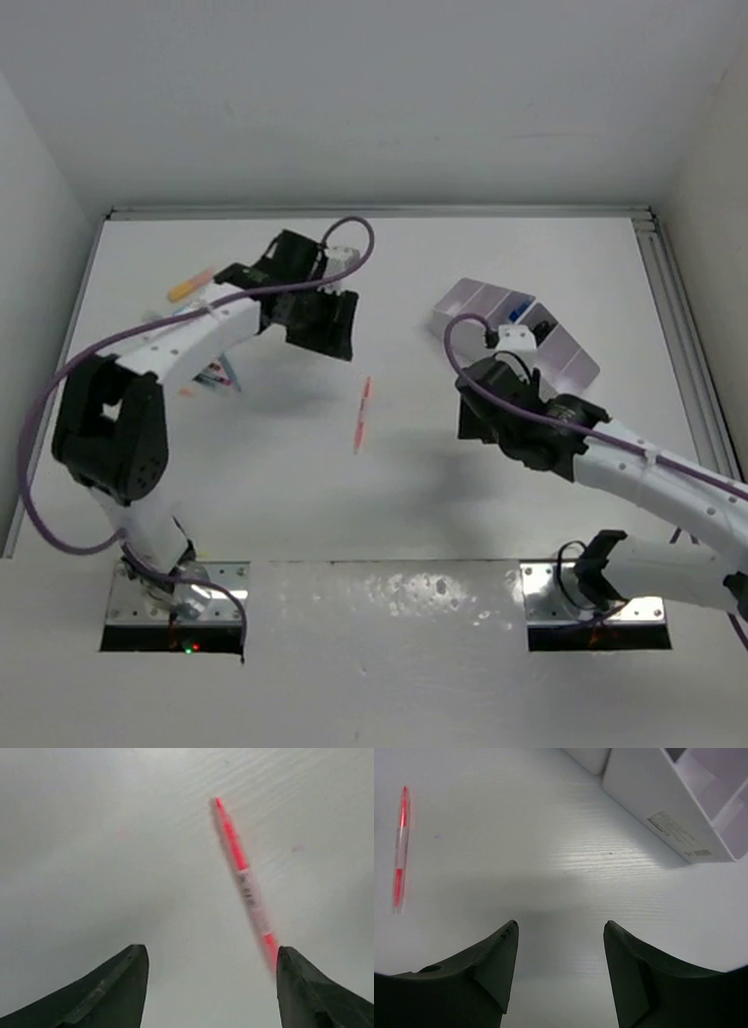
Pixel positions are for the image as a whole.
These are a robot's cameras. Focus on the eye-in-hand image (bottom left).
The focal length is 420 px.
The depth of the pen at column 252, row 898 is 26.8 cm.
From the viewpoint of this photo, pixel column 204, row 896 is 26.1 cm away.
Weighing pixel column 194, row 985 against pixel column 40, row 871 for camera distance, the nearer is pixel column 40, row 871.
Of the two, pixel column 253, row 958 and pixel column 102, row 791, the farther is pixel column 253, row 958.
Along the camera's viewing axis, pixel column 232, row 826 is 25.2 cm out.
